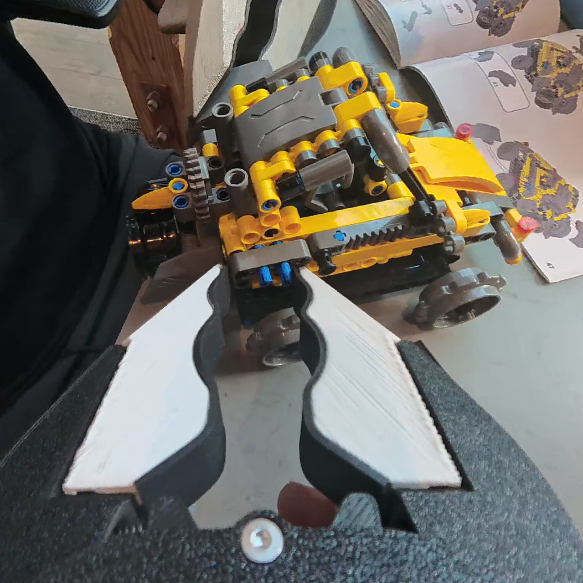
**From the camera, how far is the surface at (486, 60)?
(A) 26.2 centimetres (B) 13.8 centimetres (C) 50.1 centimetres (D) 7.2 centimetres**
A

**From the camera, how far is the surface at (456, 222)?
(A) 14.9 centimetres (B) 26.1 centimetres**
A

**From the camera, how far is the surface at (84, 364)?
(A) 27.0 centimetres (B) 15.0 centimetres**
A

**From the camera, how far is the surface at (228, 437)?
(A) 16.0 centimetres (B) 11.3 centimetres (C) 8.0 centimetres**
A

